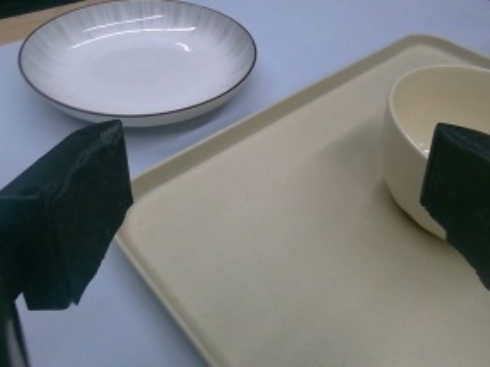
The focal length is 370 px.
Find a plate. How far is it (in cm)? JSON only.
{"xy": [137, 55], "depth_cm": 33.3}
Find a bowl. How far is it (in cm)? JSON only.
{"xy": [487, 118], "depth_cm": 24.9}
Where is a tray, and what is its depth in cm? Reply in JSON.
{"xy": [274, 239], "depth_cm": 21.1}
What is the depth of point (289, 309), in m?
0.183
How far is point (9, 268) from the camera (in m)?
0.062
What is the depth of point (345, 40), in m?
0.400
